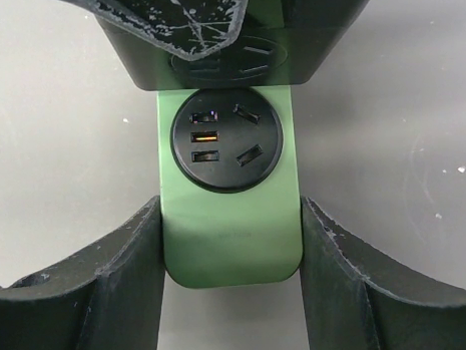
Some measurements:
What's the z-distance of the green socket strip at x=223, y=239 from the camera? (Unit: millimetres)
Approximately 125 mm

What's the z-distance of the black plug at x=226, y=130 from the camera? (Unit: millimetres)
Approximately 127 mm

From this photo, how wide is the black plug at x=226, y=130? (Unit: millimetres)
Approximately 35 mm

